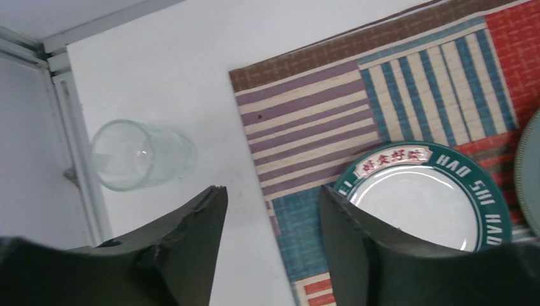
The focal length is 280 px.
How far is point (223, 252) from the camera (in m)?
0.357
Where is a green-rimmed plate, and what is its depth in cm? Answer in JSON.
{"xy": [527, 155], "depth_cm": 29.6}
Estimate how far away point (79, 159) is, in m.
0.404
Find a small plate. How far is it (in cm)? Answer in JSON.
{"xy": [415, 183], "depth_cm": 32.3}
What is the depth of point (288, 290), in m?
0.344
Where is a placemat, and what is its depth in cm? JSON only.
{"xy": [428, 78], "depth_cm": 32.9}
